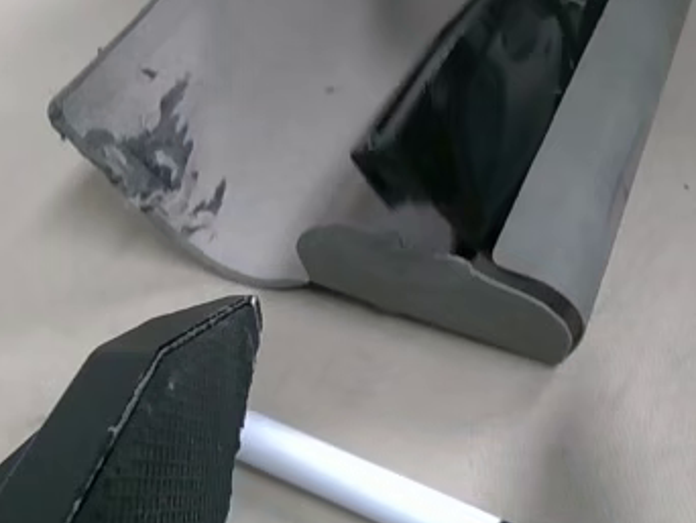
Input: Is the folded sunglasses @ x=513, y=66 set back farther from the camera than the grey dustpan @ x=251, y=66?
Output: no
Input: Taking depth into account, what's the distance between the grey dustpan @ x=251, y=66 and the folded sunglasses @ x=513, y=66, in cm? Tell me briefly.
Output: The estimated distance from the folded sunglasses @ x=513, y=66 to the grey dustpan @ x=251, y=66 is 7.1 cm.
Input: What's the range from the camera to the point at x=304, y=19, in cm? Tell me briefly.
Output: The point at x=304, y=19 appears at a camera distance of 21.5 cm.
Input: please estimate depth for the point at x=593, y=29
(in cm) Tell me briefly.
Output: The camera is separated from the point at x=593, y=29 by 17.5 cm.
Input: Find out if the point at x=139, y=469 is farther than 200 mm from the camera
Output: no
